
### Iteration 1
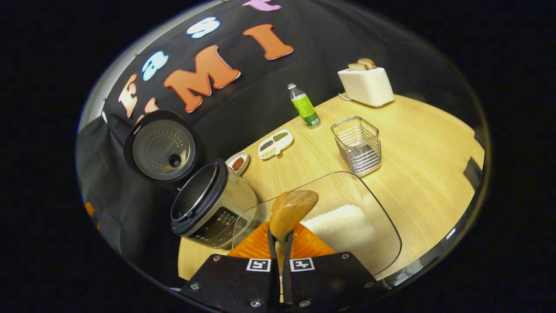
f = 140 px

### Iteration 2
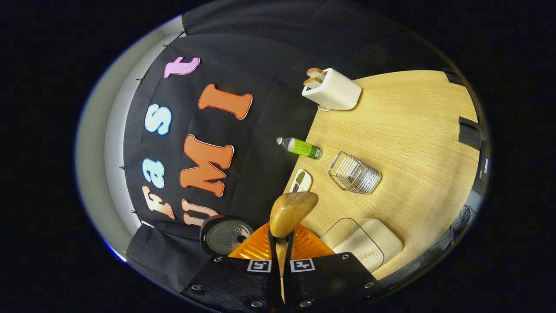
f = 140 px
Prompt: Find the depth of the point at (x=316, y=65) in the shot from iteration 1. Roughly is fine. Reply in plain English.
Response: Along the camera's viewing axis, the point at (x=316, y=65) in the shot from iteration 1 is 0.54 m out.

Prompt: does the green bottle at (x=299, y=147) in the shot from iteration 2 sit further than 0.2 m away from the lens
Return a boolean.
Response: True

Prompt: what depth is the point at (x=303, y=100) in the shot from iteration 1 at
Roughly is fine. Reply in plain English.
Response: The point at (x=303, y=100) in the shot from iteration 1 sits 0.43 m from the camera.

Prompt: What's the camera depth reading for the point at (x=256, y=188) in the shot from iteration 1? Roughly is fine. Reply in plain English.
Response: The point at (x=256, y=188) in the shot from iteration 1 lies at roughly 0.43 m from the camera.

